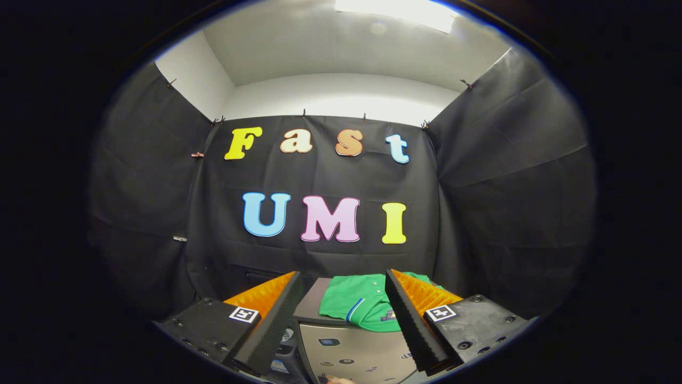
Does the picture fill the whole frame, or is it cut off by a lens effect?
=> It is a wide fisheye view, with a dark, rounded border around the scene.
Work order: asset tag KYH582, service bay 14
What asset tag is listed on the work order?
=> KYH582
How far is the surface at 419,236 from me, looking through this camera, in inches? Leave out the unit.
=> 40.4
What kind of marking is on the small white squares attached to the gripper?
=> A black-and-white square marker pattern
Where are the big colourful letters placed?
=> They are on the black curtain hanging at the back.
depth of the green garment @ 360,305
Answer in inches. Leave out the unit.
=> 12.5
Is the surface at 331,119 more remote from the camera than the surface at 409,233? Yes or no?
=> yes
